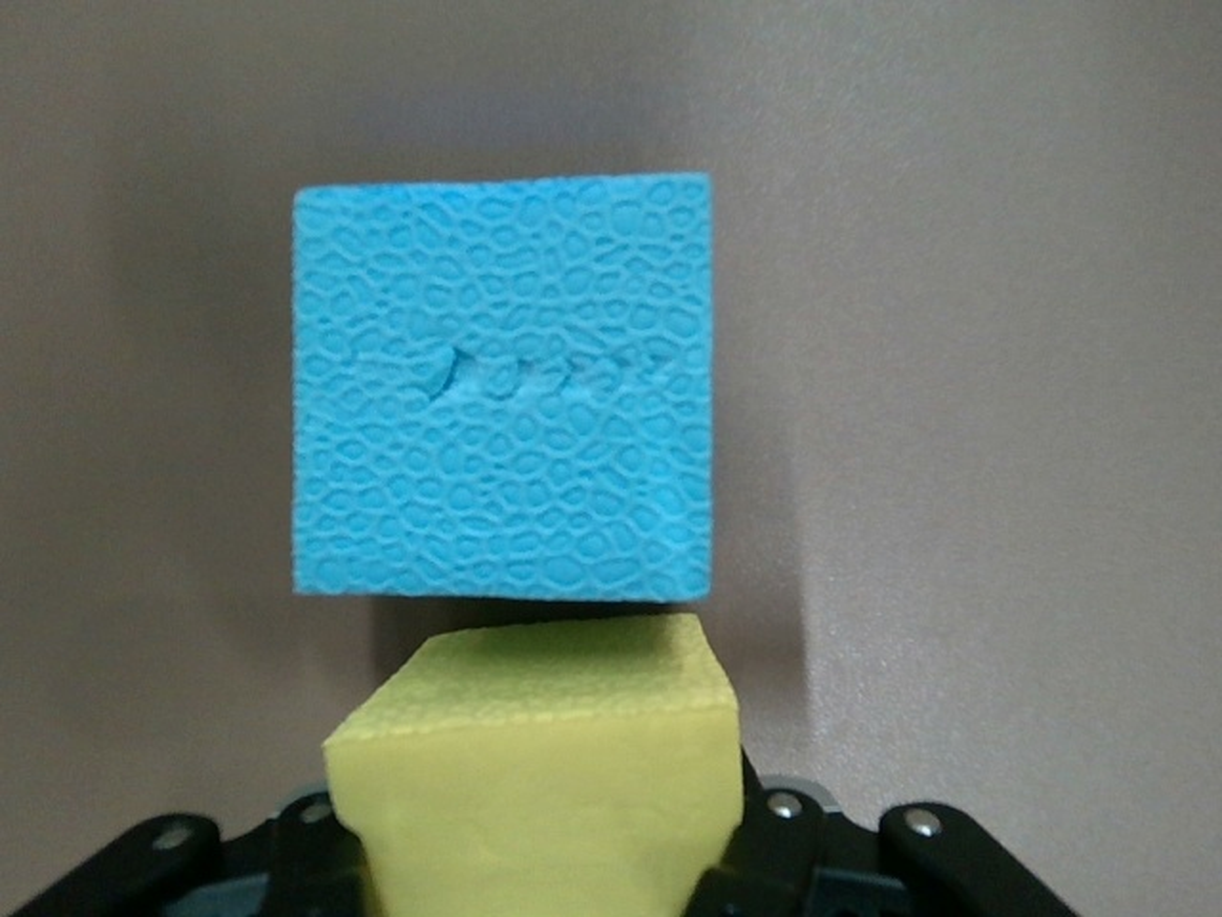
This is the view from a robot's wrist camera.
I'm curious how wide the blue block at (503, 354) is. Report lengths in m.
~0.056 m
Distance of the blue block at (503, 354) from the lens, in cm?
~9.8 cm
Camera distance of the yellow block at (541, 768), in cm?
~10.0 cm
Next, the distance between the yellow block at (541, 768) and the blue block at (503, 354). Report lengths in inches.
~2.2 in
